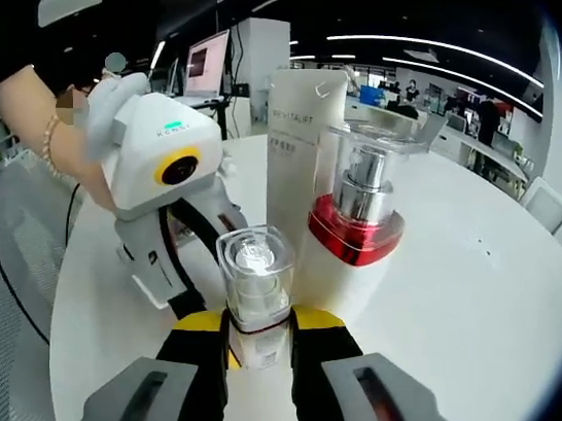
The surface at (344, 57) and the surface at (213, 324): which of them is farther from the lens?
The surface at (344, 57)
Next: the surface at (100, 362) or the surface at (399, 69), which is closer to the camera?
The surface at (100, 362)
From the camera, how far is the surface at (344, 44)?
Around 411 centimetres
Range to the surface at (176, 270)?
Around 13 centimetres
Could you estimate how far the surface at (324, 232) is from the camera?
Around 9 centimetres
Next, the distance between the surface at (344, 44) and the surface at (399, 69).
Around 150 centimetres
